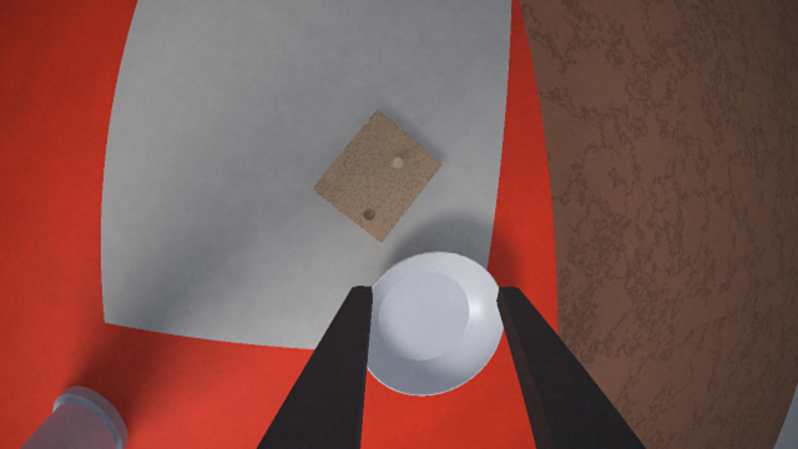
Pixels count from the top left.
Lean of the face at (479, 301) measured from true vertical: 52°
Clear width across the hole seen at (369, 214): 0.01m
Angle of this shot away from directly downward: 14°
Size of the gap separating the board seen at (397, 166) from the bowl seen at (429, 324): 0.02m
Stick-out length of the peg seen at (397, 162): 0.01m
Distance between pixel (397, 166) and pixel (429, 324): 0.14m
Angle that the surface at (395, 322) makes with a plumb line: 90°
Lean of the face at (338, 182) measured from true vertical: 90°
